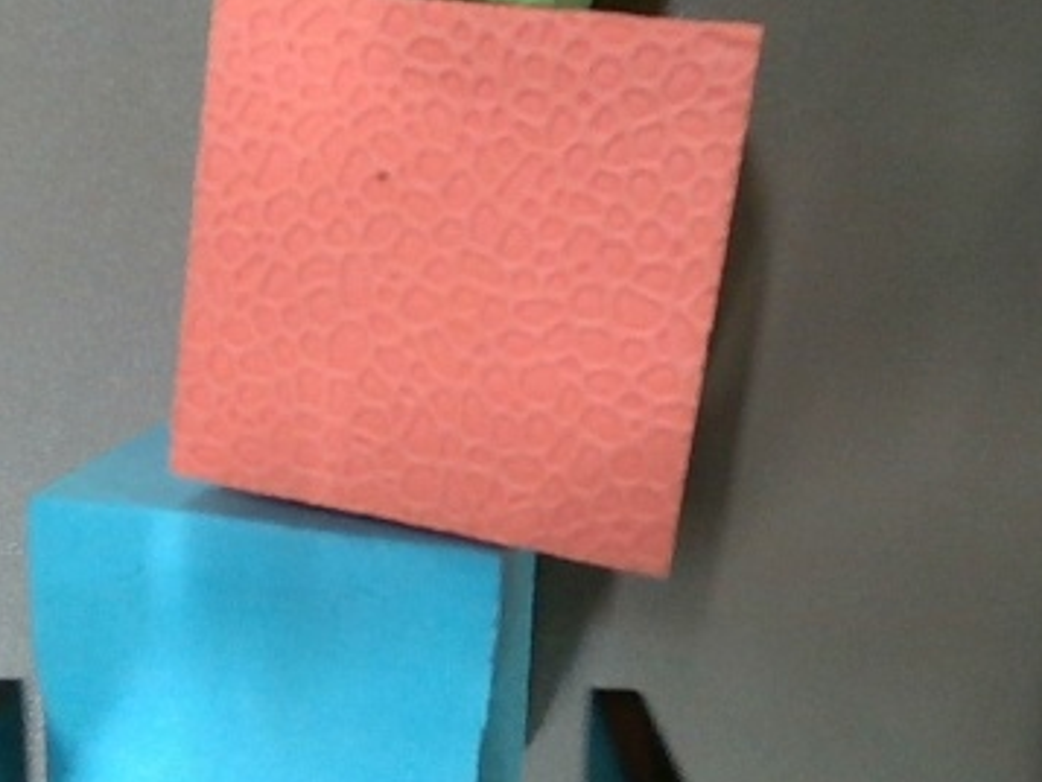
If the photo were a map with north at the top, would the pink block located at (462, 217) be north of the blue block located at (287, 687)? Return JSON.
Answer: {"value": "yes"}
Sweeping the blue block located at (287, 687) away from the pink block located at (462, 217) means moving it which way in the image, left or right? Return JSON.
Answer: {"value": "left"}
